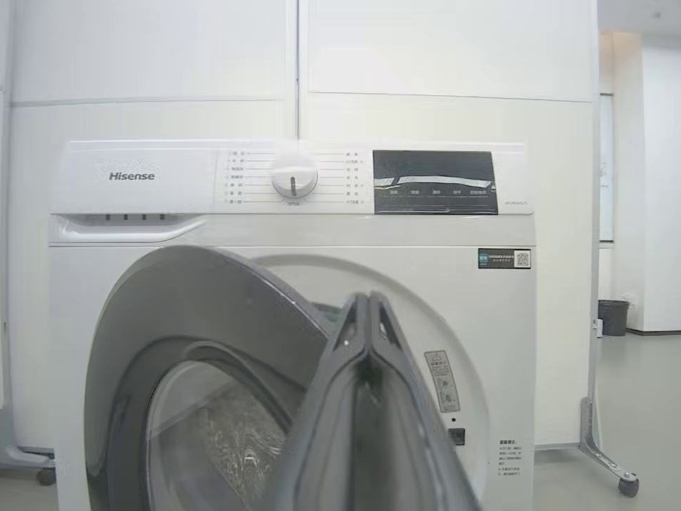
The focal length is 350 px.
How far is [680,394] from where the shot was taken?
155.9 cm

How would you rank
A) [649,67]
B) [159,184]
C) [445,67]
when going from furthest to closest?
[649,67] → [445,67] → [159,184]

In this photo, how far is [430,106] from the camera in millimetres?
1011

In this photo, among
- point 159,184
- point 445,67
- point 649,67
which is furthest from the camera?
point 649,67

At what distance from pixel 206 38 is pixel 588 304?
1.432 metres

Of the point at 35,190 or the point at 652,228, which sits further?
the point at 652,228

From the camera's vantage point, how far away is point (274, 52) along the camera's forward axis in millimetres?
1003

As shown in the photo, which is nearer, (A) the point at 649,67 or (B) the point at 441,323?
(B) the point at 441,323

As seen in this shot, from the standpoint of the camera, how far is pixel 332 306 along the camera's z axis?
0.412m

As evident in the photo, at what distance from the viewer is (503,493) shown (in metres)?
0.407

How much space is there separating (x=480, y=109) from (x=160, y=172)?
94.6 cm

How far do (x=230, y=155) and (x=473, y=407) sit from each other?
41.2 centimetres

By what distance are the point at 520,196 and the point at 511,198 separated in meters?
0.011

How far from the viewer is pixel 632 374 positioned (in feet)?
6.176

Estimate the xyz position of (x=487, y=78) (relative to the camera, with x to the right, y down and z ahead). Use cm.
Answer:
(44.0, -53.1, 100.0)

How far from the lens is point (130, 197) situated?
393mm

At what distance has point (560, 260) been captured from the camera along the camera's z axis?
106.7 cm

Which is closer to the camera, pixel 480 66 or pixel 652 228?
pixel 480 66

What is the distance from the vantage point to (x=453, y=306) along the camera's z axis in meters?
0.401

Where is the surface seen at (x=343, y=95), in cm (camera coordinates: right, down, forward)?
(0.9, -46.5, 100.4)

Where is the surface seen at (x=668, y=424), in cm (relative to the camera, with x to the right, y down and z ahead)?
(134.1, 69.5, 130.8)

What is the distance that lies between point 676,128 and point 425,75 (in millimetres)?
3128

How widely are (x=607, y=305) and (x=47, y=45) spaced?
12.570 ft
